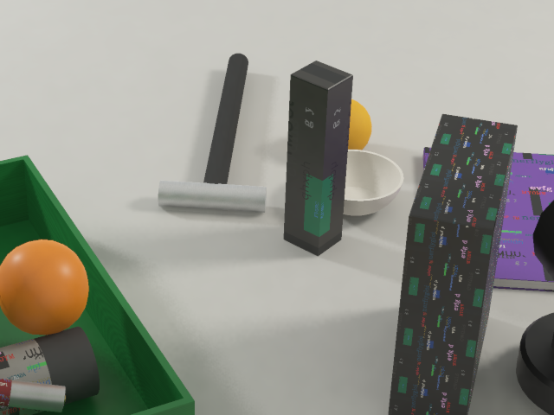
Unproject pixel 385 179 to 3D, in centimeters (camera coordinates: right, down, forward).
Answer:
(11.5, -3.0, 140.8)

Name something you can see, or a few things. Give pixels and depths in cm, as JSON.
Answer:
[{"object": "box", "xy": [450, 266], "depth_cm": 102.5}, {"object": "battery", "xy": [32, 395], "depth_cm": 104.6}]

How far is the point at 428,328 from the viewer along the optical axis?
3.486 feet

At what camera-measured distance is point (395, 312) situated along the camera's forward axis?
1.246 metres

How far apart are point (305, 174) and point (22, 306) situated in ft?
1.077

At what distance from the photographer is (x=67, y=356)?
1089 millimetres

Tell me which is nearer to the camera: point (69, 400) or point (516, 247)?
point (69, 400)

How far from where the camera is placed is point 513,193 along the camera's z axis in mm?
1403

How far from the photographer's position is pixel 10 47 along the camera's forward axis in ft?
5.487

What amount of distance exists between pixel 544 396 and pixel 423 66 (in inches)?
25.16

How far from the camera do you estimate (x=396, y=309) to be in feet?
4.099

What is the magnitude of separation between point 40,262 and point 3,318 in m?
0.158

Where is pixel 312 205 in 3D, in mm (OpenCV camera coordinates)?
(35, -2, 1290)

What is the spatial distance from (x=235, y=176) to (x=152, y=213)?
0.366ft

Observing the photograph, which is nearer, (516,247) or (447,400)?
(447,400)

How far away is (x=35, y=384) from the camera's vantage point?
105.3cm

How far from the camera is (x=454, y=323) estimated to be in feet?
3.455

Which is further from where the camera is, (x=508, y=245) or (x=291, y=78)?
(x=508, y=245)
